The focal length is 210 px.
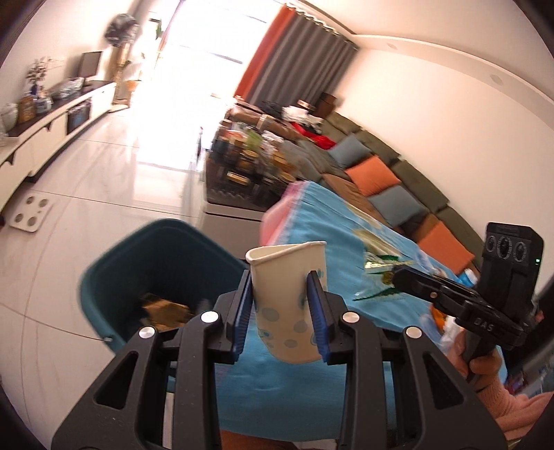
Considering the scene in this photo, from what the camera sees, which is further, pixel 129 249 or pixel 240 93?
pixel 240 93

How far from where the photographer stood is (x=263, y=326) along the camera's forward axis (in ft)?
0.352

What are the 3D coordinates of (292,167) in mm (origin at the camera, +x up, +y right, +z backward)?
(307, 72, -1158)

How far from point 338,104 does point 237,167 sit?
2860 millimetres

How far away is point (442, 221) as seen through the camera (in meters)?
1.385

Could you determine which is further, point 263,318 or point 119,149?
point 119,149

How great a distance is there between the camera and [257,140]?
3.624 ft

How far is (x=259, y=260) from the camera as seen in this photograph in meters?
0.099

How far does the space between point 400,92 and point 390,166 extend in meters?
1.141

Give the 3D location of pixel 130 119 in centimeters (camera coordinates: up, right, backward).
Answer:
(115.9, -167.4, -174.0)

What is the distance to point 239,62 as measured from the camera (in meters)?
2.687

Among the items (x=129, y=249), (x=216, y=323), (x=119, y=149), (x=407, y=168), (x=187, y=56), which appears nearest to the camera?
(x=216, y=323)

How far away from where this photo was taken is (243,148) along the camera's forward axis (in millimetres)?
1009

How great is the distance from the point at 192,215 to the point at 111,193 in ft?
1.865

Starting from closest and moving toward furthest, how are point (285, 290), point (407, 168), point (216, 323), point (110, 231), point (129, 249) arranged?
point (216, 323), point (285, 290), point (129, 249), point (110, 231), point (407, 168)

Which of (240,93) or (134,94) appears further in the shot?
(240,93)

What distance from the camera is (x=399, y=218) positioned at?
1.526 metres

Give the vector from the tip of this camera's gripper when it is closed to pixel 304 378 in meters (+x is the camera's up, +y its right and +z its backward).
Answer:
(-0.099, 0.022, -0.015)

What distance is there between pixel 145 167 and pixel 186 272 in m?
1.437

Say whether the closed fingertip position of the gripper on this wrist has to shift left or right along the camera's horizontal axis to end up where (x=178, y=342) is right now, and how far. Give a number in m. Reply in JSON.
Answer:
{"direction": "left", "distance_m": 0.037}

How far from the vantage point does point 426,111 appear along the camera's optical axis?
1704 millimetres

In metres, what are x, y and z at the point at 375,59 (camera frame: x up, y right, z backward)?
(2.563, 1.518, -2.350)

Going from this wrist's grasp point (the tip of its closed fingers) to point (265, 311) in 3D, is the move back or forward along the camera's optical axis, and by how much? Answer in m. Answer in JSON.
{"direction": "back", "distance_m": 0.026}

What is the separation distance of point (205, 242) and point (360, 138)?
2471mm

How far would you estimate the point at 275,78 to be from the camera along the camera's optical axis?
280.5 centimetres

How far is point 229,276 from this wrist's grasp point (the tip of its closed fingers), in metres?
0.179

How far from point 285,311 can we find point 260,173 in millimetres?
961
